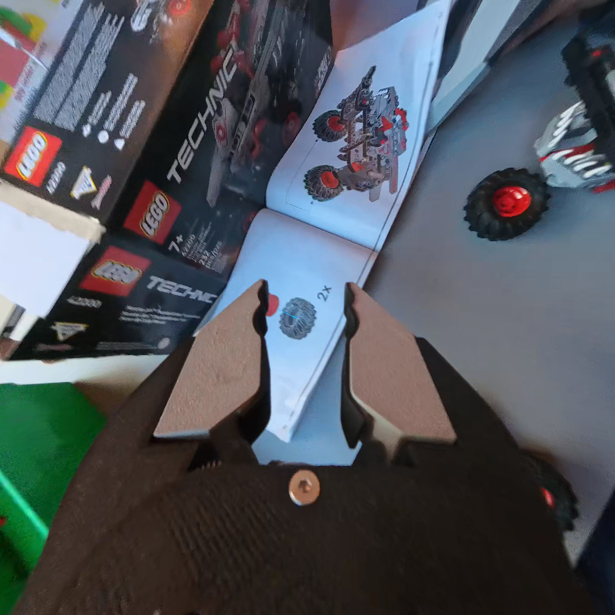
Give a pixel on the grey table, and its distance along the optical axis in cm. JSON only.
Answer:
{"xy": [482, 332], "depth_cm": 22.4}

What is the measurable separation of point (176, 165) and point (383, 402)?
0.175m

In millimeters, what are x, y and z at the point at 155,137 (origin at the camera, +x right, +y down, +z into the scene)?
(-82, -92, 140)

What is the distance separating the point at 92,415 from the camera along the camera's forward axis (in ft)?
0.877

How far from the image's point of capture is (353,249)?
240 millimetres

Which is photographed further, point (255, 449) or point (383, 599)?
point (255, 449)

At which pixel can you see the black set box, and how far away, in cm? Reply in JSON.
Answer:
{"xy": [186, 166], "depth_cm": 16.3}

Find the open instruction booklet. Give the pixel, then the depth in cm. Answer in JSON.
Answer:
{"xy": [336, 186], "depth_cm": 24.6}

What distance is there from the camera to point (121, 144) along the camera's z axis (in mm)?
139

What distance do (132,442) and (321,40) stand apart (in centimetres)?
33.1

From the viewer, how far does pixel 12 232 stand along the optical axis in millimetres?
142

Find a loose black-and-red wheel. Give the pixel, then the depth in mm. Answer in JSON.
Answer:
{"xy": [505, 203], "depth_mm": 220}

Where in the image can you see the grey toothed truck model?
(579,149)

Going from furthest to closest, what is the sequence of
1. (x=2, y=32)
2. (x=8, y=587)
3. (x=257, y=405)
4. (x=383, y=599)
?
1. (x=8, y=587)
2. (x=2, y=32)
3. (x=257, y=405)
4. (x=383, y=599)

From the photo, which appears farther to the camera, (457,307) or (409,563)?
(457,307)

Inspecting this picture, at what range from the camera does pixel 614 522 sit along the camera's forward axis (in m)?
0.207

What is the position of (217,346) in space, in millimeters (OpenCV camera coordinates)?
(-31, 13, 88)

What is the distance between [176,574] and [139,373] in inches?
11.33

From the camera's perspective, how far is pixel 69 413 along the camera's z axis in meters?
0.251

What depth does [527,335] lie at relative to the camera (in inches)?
8.56

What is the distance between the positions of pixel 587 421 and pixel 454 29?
13.10 inches

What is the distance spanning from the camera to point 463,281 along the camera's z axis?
23.1 cm
